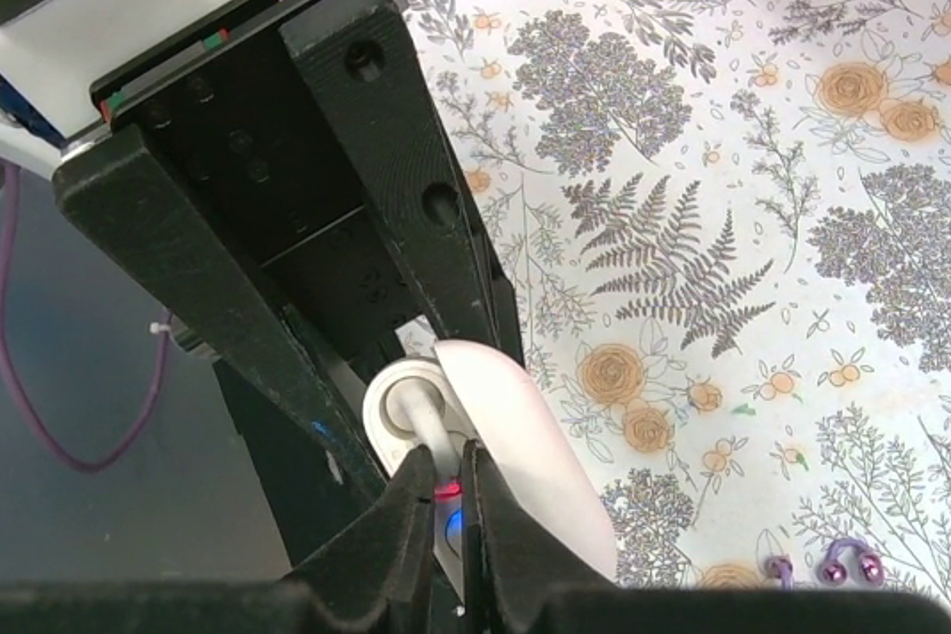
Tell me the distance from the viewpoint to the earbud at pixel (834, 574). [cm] 36.7 cm
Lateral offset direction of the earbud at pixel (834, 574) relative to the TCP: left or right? Right
